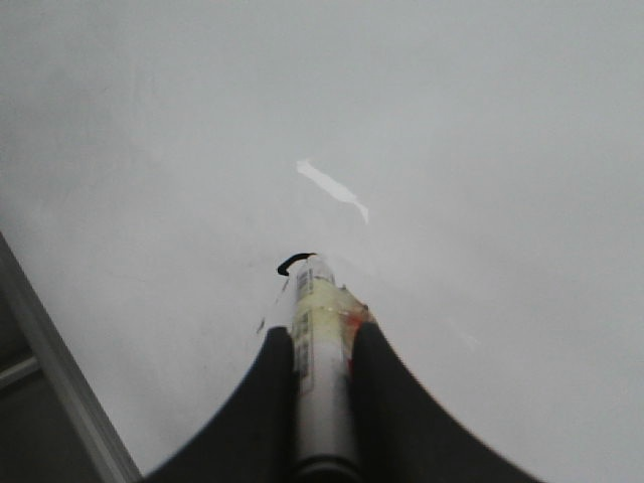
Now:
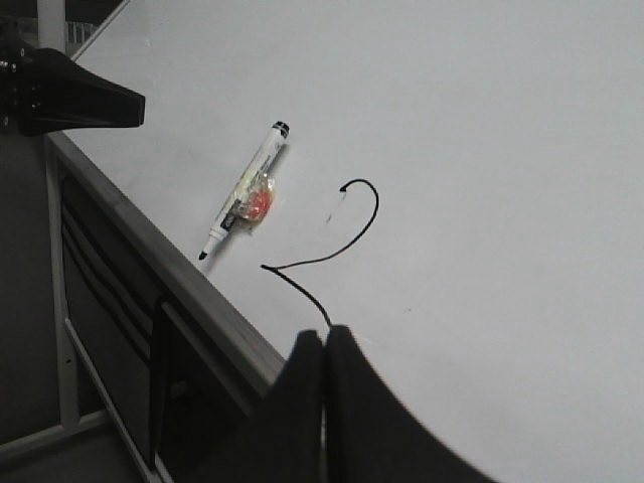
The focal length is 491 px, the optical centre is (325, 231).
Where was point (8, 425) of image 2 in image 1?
out of view
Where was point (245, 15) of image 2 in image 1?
out of view
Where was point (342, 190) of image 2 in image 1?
[283, 274]
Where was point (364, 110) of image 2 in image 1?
[316, 99]
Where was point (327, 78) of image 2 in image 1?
[248, 15]
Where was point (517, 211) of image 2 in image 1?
[624, 413]
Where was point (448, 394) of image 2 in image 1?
out of view
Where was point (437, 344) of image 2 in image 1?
out of view
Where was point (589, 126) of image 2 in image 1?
out of view
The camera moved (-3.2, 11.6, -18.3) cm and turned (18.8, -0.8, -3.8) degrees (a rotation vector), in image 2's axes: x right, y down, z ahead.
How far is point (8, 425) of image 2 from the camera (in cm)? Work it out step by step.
Match in image 1: out of view, so can't triangulate
Depth by eye ≈ 109.3 cm
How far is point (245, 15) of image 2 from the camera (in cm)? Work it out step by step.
Match in image 1: out of view, so can't triangulate
Depth by eye ≈ 58.7 cm
